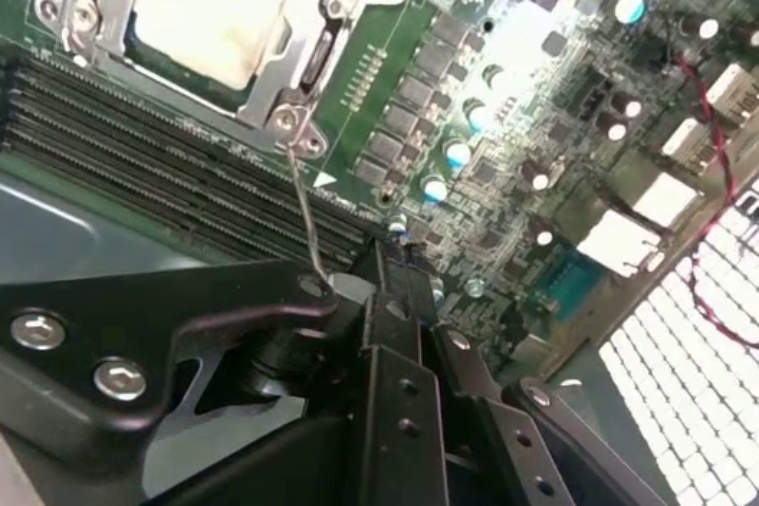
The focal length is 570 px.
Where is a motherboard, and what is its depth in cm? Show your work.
Location: (490, 115)
Edge pixels: (0, 168), (756, 168)
Size in the image = 756 - 0 = 756 px
True size ~ 25.1 cm
Distance = focal length * true size / size in the image = 570 * 25.1 / 756 = 18.9 cm
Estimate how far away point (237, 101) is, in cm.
18.9
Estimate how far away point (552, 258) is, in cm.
22.0
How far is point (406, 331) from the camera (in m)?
0.114
